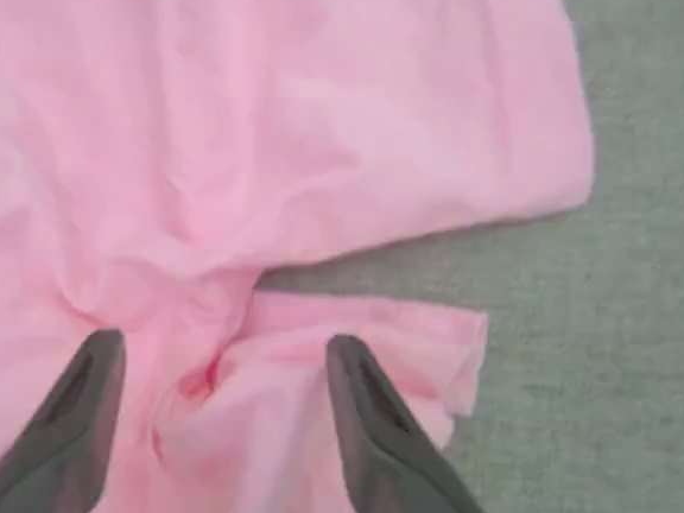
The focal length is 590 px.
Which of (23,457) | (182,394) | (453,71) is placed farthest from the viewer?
(453,71)

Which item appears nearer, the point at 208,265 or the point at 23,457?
the point at 23,457

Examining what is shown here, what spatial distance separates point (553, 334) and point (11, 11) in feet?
0.57

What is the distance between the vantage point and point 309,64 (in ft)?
0.51

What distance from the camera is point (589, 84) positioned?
6.17 inches

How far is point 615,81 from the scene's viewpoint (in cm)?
15.6

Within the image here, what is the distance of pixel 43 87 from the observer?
6.13 inches

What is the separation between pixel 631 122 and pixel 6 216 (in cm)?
15.0

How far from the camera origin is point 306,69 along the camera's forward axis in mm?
156

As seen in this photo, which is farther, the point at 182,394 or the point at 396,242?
the point at 396,242

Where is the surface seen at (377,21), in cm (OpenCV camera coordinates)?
(0.8, -6.0, 15.9)

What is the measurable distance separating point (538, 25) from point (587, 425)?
94 millimetres

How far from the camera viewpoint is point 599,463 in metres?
0.14

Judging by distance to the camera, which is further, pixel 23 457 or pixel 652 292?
pixel 652 292

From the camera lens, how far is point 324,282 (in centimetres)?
15.6

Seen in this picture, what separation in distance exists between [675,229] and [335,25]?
9.2cm

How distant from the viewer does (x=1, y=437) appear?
125mm

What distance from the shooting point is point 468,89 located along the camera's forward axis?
15.4 cm

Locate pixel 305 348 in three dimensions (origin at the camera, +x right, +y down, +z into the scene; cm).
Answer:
(-0.8, 2.1, 13.7)

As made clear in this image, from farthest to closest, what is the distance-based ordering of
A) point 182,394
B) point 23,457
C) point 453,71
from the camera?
point 453,71 > point 182,394 > point 23,457

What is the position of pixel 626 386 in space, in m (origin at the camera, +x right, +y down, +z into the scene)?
(0.062, 0.029, 0.146)
